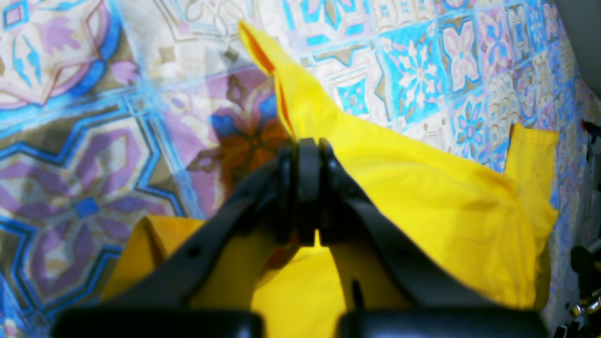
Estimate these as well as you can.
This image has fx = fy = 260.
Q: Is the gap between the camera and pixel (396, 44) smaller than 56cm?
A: Yes
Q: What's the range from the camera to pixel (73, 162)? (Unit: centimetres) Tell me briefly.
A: The distance between the lens and pixel (73, 162) is 11.6cm.
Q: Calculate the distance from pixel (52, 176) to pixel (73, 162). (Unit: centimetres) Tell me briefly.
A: Pixel (52, 176) and pixel (73, 162) sit about 1.0cm from each other.
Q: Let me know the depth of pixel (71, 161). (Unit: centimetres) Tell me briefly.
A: The estimated depth of pixel (71, 161) from the camera is 11.5cm.
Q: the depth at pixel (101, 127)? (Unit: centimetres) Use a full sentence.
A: From where the picture was taken, pixel (101, 127) is about 12.0cm away.
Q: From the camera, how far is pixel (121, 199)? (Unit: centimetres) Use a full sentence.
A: As far as I can tell, pixel (121, 199) is 12.6cm from the camera.
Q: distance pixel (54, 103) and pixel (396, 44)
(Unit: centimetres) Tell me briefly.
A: Between pixel (54, 103) and pixel (396, 44), the distance is 24.6cm.
